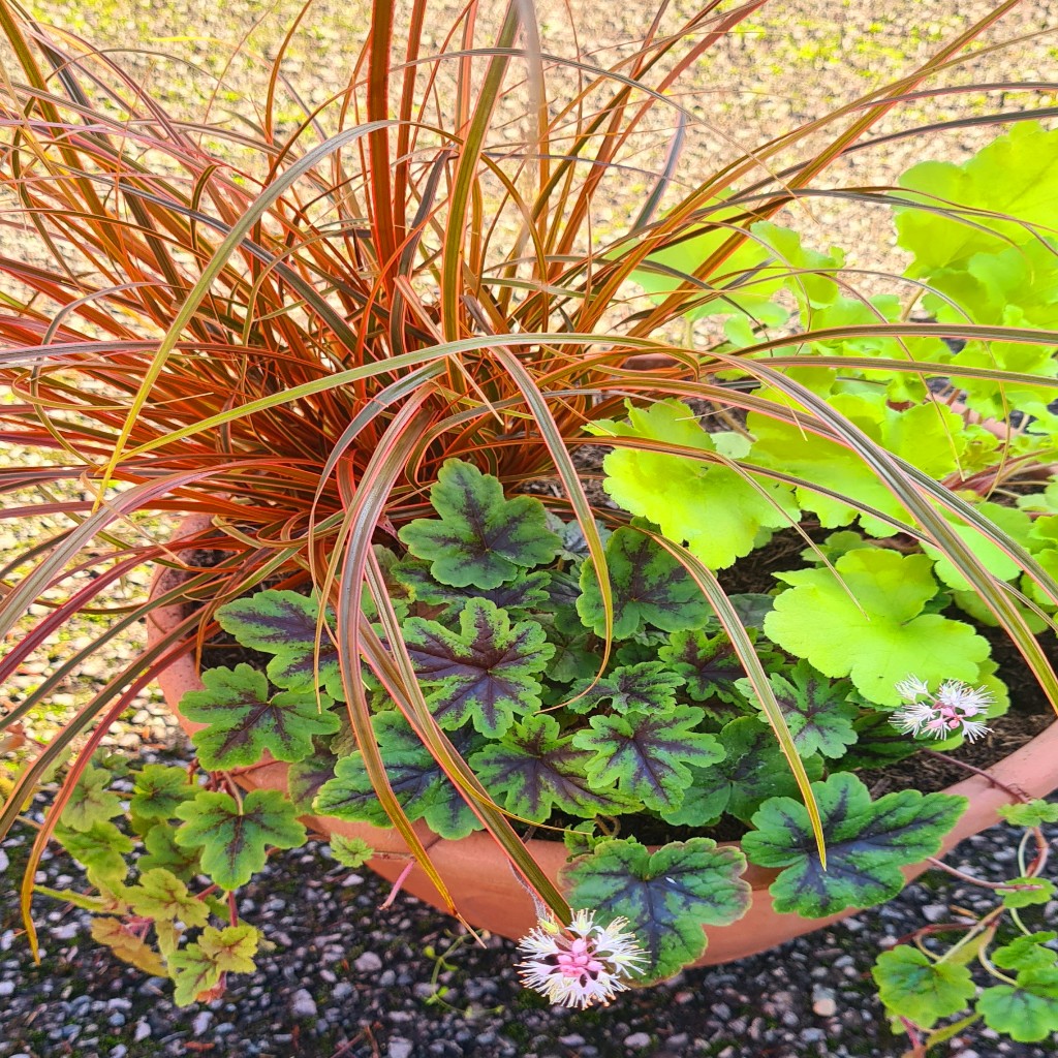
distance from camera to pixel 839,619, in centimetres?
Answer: 53.8 cm
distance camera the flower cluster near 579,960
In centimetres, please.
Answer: 44.2 cm
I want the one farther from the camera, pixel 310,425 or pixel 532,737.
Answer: pixel 310,425
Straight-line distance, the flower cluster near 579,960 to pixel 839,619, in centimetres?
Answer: 17.1 cm
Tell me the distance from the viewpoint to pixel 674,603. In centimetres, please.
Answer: 54.2 cm
